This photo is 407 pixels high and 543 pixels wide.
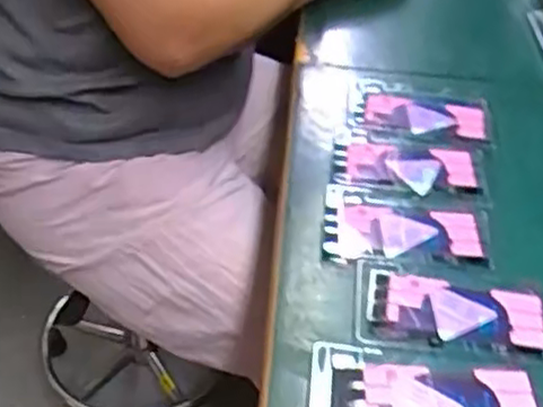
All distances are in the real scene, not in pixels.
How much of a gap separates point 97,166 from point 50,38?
0.443ft

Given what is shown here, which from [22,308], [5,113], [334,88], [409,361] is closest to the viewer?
[409,361]

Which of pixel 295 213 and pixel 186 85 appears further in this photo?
pixel 186 85

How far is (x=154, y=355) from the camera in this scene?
1.207 m

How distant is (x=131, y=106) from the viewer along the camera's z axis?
0.769 m

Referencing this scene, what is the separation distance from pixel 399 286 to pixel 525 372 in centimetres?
9.6

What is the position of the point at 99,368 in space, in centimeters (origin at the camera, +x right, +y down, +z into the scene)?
(-29.2, 28.0, 129.9)

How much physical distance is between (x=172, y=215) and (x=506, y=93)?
346 mm

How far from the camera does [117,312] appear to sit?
0.826m

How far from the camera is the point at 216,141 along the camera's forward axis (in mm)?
864

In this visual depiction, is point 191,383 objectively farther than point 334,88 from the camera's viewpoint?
Yes

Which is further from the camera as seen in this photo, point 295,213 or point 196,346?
point 196,346

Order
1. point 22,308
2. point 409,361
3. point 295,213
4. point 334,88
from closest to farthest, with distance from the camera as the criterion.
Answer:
point 409,361
point 295,213
point 334,88
point 22,308

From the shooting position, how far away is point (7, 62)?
2.391 ft

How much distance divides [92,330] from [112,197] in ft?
1.822

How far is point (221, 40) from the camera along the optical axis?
2.312 feet

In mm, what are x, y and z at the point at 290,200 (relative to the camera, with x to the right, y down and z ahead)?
(15, -3, 598)

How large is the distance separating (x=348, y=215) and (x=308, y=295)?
0.074m

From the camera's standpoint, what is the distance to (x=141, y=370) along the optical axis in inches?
48.09

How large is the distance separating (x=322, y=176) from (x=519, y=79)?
9.95 inches

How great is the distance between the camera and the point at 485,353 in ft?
1.580

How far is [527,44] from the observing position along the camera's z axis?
75.2 centimetres

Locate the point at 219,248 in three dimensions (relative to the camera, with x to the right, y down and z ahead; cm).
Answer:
(-5.3, 4.6, 78.2)
